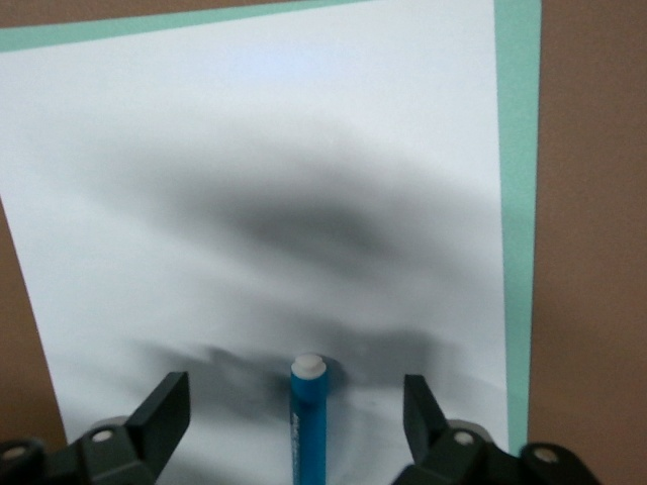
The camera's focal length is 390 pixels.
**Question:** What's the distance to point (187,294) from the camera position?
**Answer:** I'd say 17.3cm.

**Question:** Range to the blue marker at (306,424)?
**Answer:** 17.0cm or so.

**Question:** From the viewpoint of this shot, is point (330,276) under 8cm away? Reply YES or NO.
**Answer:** NO

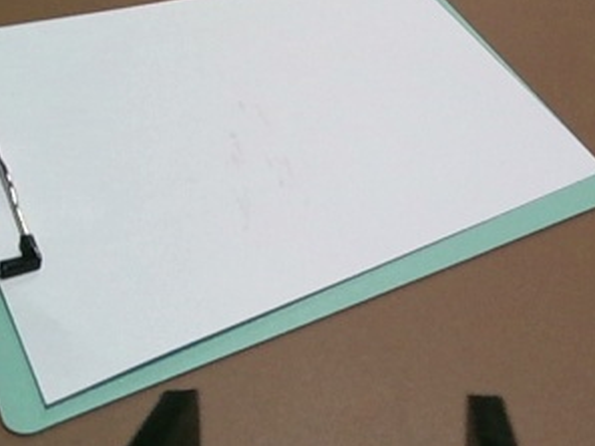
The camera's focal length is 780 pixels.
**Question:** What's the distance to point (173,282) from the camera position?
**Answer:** I'd say 33.0cm.

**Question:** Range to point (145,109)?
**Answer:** 39.2cm or so.

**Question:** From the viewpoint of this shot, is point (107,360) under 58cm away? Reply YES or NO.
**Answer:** YES

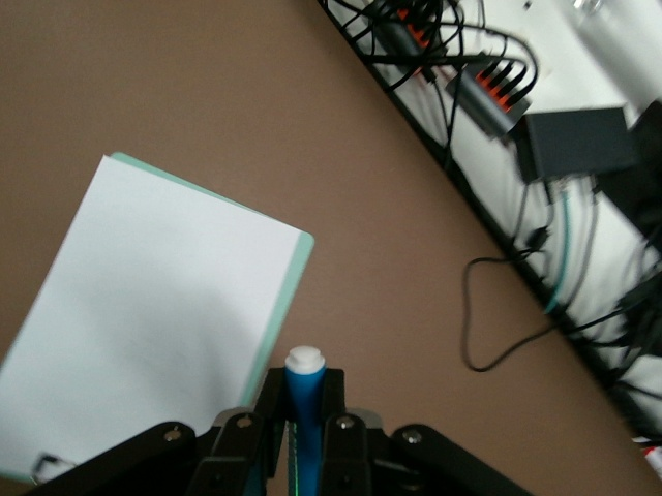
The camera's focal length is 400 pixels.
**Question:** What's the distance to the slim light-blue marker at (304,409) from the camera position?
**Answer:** I'd say 15.2cm.

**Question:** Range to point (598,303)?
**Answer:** 51.3cm or so.

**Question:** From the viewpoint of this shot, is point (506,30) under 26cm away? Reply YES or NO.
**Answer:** NO

